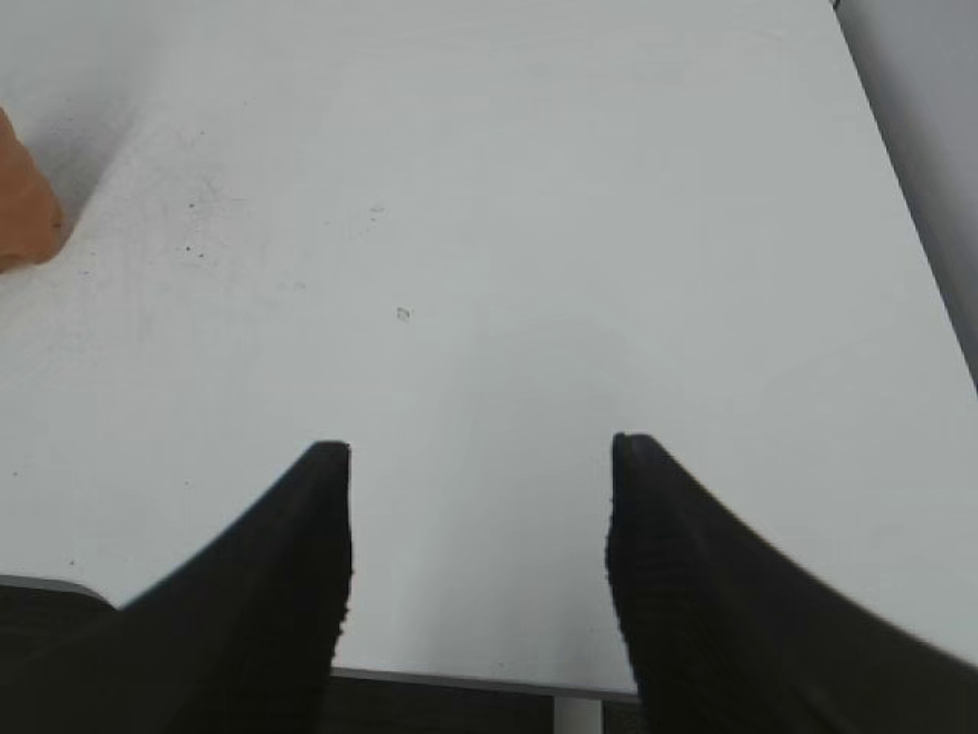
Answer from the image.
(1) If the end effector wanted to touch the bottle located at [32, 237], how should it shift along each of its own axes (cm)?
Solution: 24.3 left, then 4.8 down, then 30.8 forward
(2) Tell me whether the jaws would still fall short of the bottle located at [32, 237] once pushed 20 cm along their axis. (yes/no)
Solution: yes
